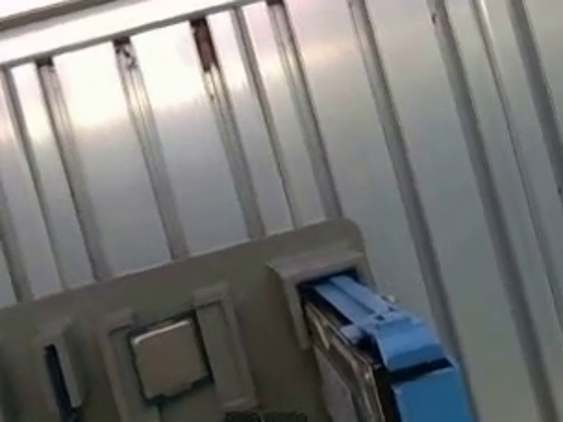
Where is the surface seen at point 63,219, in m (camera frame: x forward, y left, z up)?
(0.359, 0.108, -0.004)

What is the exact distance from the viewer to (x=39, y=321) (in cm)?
35.1

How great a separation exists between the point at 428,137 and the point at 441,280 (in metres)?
0.073

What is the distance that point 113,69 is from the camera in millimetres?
359

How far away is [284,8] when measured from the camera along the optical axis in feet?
1.218

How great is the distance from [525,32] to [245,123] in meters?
0.154

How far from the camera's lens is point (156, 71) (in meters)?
0.362

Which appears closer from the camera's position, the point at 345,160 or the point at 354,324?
the point at 354,324

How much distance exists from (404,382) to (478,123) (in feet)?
0.662

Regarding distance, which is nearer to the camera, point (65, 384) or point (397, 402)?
point (397, 402)

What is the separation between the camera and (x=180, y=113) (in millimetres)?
364

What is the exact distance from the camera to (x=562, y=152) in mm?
394

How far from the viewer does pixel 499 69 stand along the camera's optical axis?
38.5 centimetres

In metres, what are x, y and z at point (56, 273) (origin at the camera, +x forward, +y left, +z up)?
(0.360, 0.112, -0.031)

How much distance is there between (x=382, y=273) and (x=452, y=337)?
0.163 ft

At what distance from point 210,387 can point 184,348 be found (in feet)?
0.083

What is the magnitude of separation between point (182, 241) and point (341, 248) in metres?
0.079

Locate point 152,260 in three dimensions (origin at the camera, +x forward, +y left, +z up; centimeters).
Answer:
(36.5, 6.4, -2.4)

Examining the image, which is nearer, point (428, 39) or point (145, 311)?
point (145, 311)

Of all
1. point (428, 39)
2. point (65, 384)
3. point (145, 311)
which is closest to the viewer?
point (65, 384)

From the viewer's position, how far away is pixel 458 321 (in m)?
0.386

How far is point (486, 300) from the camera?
0.389 m

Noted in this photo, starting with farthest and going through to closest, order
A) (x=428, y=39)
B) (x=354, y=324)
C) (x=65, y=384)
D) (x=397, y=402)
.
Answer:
1. (x=428, y=39)
2. (x=65, y=384)
3. (x=354, y=324)
4. (x=397, y=402)
